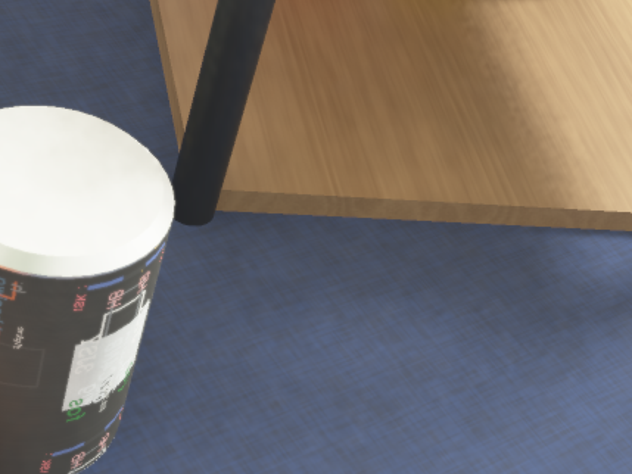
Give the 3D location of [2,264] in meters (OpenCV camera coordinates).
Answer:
(-0.087, 0.008, 0.369)

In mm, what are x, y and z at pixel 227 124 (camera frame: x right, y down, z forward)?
(-35, -44, 520)

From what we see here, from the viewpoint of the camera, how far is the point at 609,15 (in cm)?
75.6

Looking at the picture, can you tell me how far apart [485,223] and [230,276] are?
134mm

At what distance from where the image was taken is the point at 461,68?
2.214 ft

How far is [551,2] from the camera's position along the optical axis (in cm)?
74.9

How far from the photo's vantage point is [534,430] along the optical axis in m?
0.52

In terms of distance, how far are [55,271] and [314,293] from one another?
0.19 metres

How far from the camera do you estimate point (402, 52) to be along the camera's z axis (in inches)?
26.43

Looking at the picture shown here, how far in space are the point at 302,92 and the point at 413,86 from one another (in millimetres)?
62

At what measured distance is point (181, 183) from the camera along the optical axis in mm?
543

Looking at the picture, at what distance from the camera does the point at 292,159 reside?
0.59 metres

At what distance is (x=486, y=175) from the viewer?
614mm

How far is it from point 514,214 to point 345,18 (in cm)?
14.7
